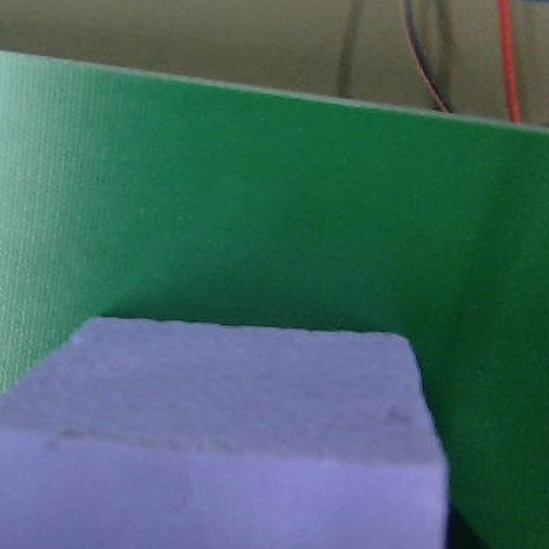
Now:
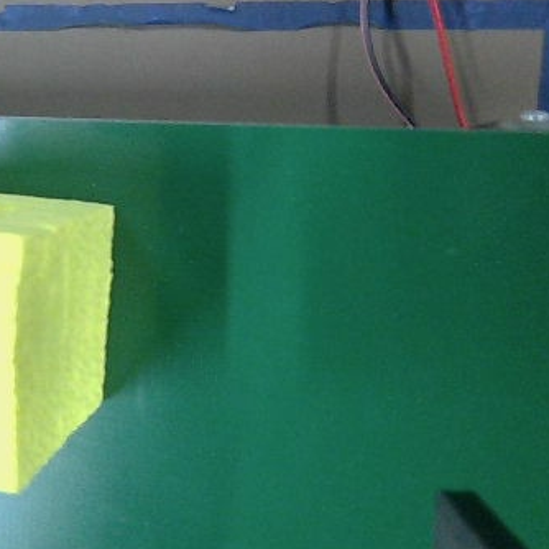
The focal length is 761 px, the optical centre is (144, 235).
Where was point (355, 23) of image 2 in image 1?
out of view
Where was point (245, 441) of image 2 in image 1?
hidden
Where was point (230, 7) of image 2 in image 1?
out of view
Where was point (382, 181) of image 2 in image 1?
[427, 185]
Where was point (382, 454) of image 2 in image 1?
out of view
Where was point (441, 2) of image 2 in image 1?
out of view
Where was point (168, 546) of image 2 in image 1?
out of view
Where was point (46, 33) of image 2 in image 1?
out of view
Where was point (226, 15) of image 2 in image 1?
out of view
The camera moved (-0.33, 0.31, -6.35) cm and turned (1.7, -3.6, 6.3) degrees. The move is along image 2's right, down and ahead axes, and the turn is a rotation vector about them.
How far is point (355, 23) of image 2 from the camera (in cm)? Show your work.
In image 1: out of view, so can't triangulate
Depth ≈ 26.0 cm
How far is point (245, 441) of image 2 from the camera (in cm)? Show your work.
In image 1: hidden, so can't triangulate
Depth ≈ 21.2 cm
